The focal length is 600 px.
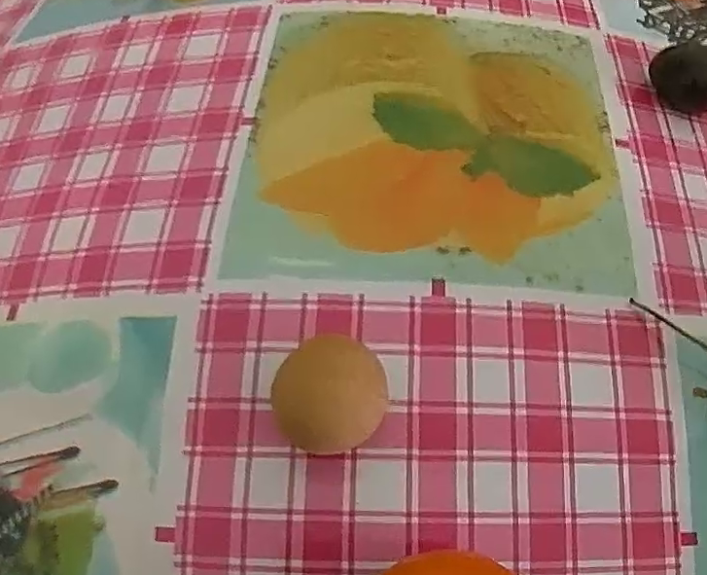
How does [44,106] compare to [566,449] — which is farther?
[44,106]

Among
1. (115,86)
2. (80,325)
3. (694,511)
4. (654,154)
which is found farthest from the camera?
(115,86)

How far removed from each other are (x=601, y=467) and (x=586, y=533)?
1.7cm

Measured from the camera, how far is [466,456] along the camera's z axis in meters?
0.13

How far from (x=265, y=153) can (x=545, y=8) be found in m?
0.13

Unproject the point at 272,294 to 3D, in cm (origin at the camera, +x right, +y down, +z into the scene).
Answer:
(-2.1, 0.1, 15.6)

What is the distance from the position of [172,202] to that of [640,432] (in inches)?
5.68

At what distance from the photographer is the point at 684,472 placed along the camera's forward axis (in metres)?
0.13

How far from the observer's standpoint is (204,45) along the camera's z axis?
20.5 cm

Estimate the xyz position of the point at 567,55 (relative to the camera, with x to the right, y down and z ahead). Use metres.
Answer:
(0.073, -0.089, 0.199)

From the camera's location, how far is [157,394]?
14.4 cm

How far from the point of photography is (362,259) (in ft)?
0.52

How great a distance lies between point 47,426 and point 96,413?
16 millimetres

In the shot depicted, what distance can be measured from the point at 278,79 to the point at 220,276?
0.08 meters

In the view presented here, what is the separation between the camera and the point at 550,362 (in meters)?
0.14

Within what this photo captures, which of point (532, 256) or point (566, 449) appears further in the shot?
point (532, 256)

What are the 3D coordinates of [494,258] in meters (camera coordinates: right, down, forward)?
(0.037, -0.009, 0.159)

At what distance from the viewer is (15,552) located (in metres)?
0.13

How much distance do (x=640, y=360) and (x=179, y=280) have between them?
0.12 m

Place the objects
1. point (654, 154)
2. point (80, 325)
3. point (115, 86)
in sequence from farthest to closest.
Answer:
point (115, 86) > point (654, 154) > point (80, 325)

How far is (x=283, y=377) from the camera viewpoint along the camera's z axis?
12.5 cm

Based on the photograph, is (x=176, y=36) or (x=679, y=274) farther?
(x=176, y=36)

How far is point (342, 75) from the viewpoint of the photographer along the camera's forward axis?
0.635ft
